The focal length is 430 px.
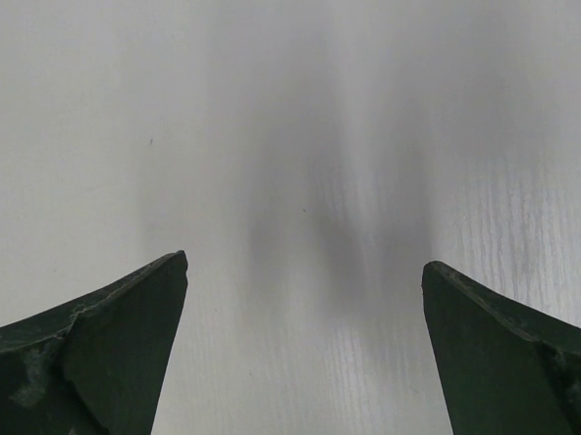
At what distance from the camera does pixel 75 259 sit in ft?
0.801

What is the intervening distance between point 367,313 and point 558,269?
0.289 ft

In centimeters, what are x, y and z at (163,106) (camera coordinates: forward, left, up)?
(22.8, 6.7, 5.9)

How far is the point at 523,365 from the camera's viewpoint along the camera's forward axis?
7.8cm

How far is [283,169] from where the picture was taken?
0.698ft

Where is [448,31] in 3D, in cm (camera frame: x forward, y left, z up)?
(19.1, -7.2, 8.5)

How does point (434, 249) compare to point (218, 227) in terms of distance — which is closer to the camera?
point (434, 249)

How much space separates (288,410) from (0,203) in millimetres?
204

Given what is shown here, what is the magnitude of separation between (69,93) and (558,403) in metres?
0.262

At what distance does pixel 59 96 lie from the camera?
9.59 inches

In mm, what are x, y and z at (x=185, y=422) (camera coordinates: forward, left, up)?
(231, 56, -111)

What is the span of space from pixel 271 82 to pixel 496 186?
0.118m

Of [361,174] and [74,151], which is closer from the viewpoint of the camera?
[361,174]

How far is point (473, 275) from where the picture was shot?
0.191 metres

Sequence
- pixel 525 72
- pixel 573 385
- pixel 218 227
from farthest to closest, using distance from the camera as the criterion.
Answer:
pixel 218 227 → pixel 525 72 → pixel 573 385

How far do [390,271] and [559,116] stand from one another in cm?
10.2

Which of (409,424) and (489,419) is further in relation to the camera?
(409,424)

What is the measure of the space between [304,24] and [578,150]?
0.139 metres

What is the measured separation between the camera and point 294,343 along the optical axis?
8.42 inches

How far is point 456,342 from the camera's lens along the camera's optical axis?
0.112 meters

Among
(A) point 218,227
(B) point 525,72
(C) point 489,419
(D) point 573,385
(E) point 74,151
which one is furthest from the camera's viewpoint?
(E) point 74,151

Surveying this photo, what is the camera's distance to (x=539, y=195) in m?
0.184

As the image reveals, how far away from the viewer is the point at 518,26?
184 mm
